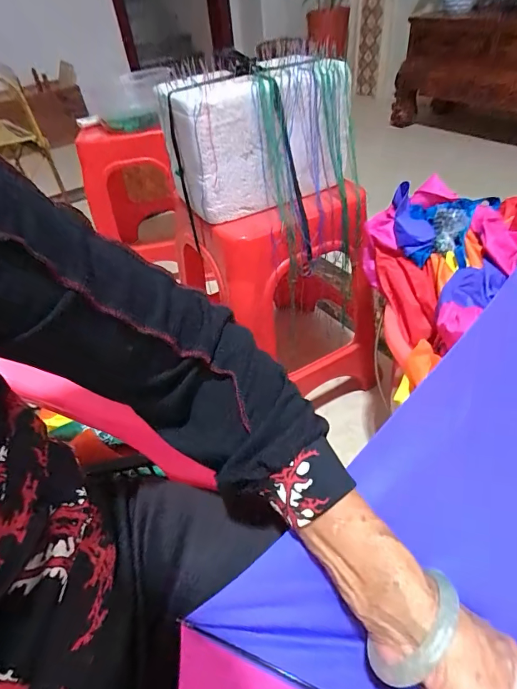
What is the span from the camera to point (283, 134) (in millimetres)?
596

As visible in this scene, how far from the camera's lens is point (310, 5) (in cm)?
209.7

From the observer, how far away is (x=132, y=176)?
1.51m

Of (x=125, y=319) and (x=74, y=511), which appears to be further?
(x=74, y=511)

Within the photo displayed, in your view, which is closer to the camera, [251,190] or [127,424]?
[127,424]

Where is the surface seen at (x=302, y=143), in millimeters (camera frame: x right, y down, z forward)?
(68, -314, 621)

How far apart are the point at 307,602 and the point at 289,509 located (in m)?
0.07

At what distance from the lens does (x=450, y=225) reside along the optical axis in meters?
0.61

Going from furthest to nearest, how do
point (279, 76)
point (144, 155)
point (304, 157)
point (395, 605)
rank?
point (144, 155)
point (304, 157)
point (279, 76)
point (395, 605)

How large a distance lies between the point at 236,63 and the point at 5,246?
540mm

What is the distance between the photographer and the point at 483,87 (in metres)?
1.84

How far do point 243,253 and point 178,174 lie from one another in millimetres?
165

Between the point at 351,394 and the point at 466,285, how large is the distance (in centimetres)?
48.6

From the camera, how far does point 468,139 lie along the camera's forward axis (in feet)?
6.06

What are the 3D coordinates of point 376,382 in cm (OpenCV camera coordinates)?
(26.8, 8.7, 90.8)

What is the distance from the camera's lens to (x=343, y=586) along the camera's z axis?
25.6cm

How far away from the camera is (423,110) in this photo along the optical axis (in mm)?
2005

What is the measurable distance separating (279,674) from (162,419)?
0.19 m

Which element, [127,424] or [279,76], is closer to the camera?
[127,424]

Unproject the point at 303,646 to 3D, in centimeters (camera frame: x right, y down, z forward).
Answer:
(3.2, 21.0, 27.8)

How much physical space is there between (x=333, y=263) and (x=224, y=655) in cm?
60.5

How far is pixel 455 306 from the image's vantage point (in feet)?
1.67

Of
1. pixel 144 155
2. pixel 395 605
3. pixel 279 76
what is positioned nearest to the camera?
pixel 395 605
